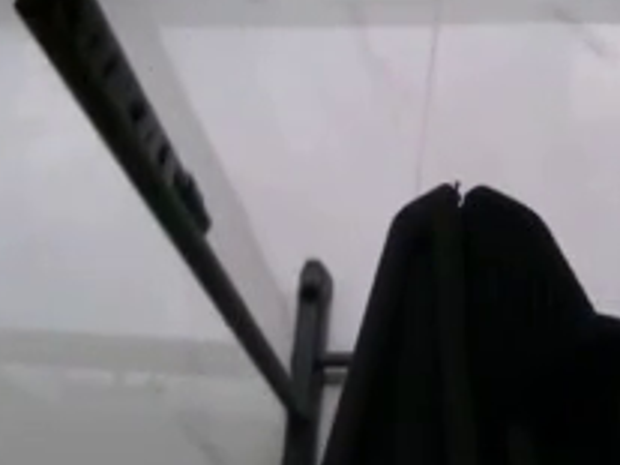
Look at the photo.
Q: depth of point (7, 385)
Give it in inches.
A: Approximately 48.8 in.
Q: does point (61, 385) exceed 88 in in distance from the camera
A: No
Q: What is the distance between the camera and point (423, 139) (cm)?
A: 132.0 cm, roughly.
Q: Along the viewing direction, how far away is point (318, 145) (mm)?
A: 1342 mm from the camera.
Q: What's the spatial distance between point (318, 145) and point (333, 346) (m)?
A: I get 0.293 m.
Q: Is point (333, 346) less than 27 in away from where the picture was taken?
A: No
